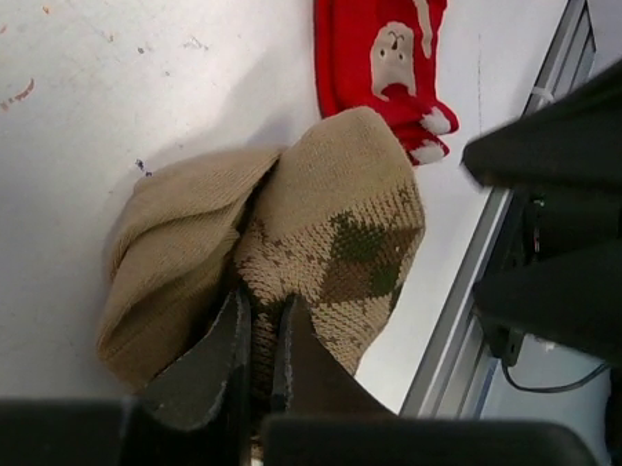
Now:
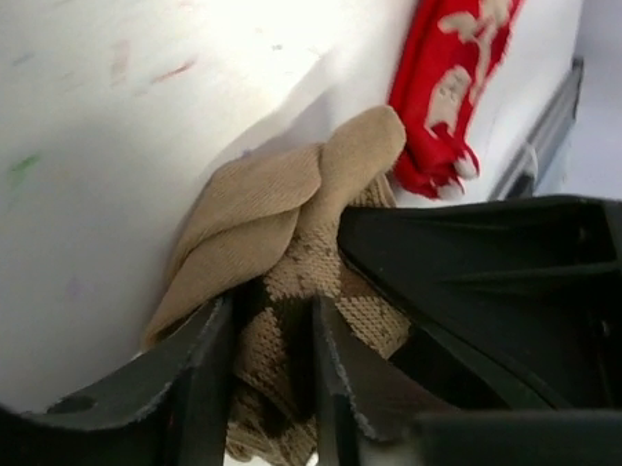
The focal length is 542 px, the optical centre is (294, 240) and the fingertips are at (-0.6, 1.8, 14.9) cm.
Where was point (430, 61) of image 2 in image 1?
[351, 24]
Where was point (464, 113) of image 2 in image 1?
[422, 69]
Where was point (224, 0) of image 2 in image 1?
[51, 16]
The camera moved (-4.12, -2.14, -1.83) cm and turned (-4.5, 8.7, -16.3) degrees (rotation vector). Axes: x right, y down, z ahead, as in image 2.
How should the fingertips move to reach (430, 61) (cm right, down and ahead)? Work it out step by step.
Same point in image 1: (351, 24)
Lens distortion: small
With the camera's turn undone = (351, 24) rotated by (4.5, -8.7, 16.3) degrees = (336, -9)
Disparity in x = 336 − 430 = -94 px
Pixels from centre = 336 − 294 = 42 px
Depth = (focal length × move right − pixels from centre × move ahead) ÷ disparity = (542 × (-4.12) − 42 × (-1.83)) ÷ (-94) = (-2233.04 − (-76.86)) ÷ (-94) = -2156.18 ÷ (-94) = 22.9 cm
Right of the camera = (x − centre x) × depth ÷ focal length = (430 − 294) × 22.9 ÷ 542 = 5.7 cm
Down from the camera = (y − centre y) × depth ÷ focal length = (61 − 240) × 22.9 ÷ 542 = -7.6 cm
Offset = (right, down, depth) − fingertips = (5.7, -7.6, 22.9) − (-0.6, 1.8, 14.9) = (6.3, -9.4, 8.0) cm
Between the fingers? no
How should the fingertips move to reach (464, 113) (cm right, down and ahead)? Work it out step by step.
Same point in image 1: (422, 69)
Lens distortion: small
With the camera's turn undone = (422, 69) rotated by (4.5, -8.7, 16.3) degrees = (389, 59)
Disparity in x = 389 − 464 = -75 px
Pixels from centre = 389 − 294 = 95 px
Depth = (focal length × move right − pixels from centre × move ahead) ÷ disparity = (542 × (-4.12) − 95 × (-1.83)) ÷ (-75) = (-2233.04 − (-173.85)) ÷ (-75) = -2059.19 ÷ (-75) = 27.5 cm
Right of the camera = (x − centre x) × depth ÷ focal length = (464 − 294) × 27.5 ÷ 542 = 8.6 cm
Down from the camera = (y − centre y) × depth ÷ focal length = (113 − 240) × 27.5 ÷ 542 = -6.4 cm
Offset = (right, down, depth) − fingertips = (8.6, -6.4, 27.5) − (-0.6, 1.8, 14.9) = (9.2, -8.2, 12.6) cm
Between the fingers? no
